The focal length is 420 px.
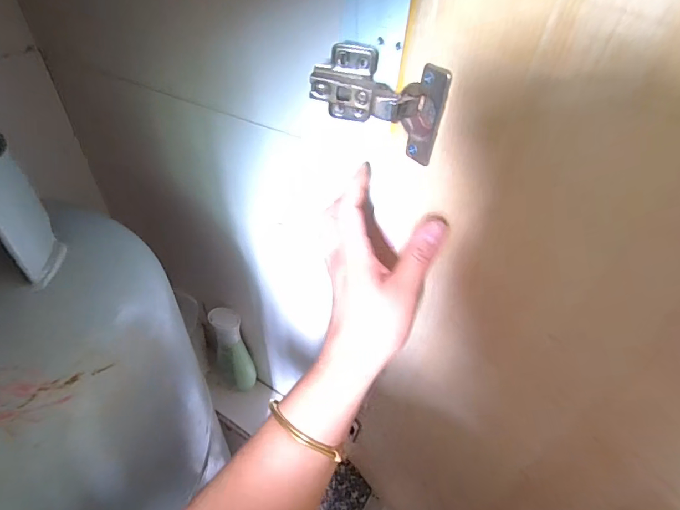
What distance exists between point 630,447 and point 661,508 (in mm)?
44

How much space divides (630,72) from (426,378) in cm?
29.1

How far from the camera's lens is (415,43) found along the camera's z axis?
0.260 metres

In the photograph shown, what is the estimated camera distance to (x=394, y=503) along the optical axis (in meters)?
0.575

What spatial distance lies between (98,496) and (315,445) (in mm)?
169

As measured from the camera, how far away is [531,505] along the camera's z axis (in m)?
0.356

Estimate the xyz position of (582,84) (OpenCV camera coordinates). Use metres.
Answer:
(0.117, -0.082, 0.202)

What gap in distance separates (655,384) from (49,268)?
15.05 inches

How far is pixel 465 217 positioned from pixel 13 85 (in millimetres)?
542

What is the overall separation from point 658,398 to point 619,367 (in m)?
0.023

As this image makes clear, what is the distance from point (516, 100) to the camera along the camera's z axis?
0.227 metres

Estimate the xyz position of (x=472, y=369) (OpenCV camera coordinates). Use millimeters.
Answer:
(108, 93, 342)

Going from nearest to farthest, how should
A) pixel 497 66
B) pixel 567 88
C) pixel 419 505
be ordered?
pixel 567 88 < pixel 497 66 < pixel 419 505

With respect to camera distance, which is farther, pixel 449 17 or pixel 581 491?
pixel 581 491

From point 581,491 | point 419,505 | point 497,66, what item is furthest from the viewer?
point 419,505

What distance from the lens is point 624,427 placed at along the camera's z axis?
25.9 centimetres

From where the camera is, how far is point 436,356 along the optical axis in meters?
0.371

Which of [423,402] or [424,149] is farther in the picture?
[423,402]

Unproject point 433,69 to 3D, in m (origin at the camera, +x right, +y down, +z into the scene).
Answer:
(0.057, -0.114, 0.257)

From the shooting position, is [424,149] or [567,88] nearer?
[567,88]

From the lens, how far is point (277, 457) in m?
0.266

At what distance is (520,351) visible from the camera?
0.295 meters

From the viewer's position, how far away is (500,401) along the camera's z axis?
33.2cm
